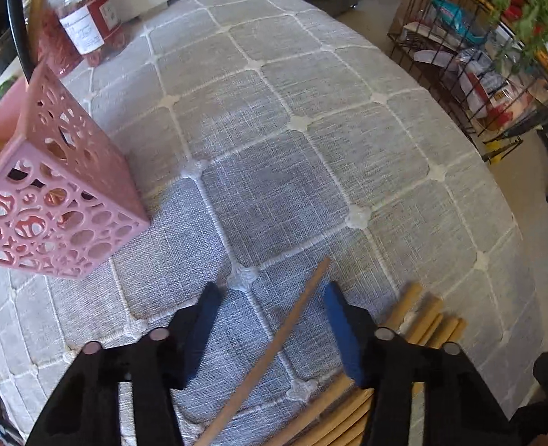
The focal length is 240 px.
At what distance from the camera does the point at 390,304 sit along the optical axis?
0.387 feet

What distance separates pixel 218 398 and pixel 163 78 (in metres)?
0.23

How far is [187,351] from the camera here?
0.07 meters

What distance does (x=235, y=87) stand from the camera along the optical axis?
156 mm

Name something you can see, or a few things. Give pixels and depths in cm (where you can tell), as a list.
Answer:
- pink perforated holder (51, 204)
- single wooden chopstick (269, 353): 11.2 cm
- grey checked tablecloth (296, 149): 14.2 cm

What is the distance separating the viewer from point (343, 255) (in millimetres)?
126

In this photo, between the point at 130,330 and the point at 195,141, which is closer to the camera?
the point at 130,330

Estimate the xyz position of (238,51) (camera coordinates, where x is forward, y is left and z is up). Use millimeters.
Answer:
(167, 30, 147)

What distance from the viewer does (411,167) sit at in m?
0.14

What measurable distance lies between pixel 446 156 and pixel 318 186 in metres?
0.11

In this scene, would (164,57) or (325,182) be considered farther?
(164,57)

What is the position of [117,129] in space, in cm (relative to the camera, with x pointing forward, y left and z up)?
(14.9, 12.1, 7.3)

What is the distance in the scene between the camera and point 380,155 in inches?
5.55

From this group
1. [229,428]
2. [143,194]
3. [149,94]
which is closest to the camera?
[229,428]

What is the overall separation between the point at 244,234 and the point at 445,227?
128mm

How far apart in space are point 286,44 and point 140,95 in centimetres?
13.1

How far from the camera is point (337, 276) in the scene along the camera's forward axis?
123 millimetres

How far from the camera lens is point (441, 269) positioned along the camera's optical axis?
121mm
